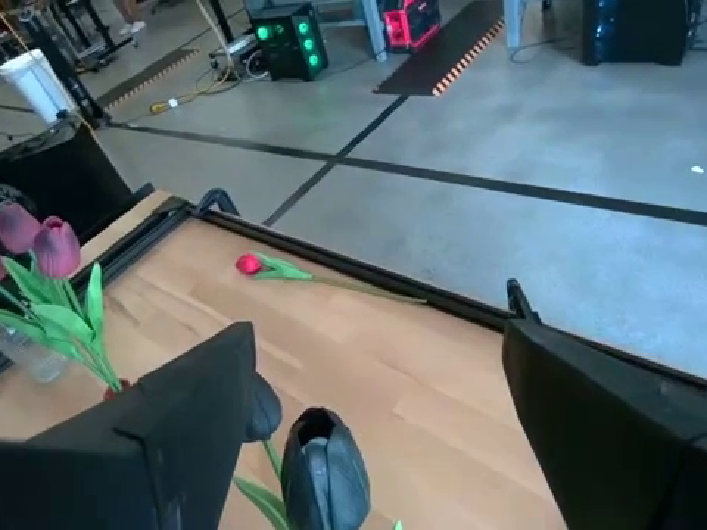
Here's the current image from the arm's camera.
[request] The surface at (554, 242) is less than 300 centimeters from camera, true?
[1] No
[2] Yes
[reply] [2] Yes
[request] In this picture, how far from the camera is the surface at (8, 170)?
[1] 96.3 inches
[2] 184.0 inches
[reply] [1] 96.3 inches
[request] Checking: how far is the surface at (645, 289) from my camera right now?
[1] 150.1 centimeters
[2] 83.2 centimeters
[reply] [1] 150.1 centimeters
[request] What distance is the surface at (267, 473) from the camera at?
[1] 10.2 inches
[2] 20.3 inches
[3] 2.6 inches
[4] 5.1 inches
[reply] [2] 20.3 inches
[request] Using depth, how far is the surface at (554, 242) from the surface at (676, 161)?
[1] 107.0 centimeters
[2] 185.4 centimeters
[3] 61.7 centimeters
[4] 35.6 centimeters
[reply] [3] 61.7 centimeters
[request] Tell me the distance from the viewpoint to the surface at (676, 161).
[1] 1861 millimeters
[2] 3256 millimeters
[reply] [1] 1861 millimeters
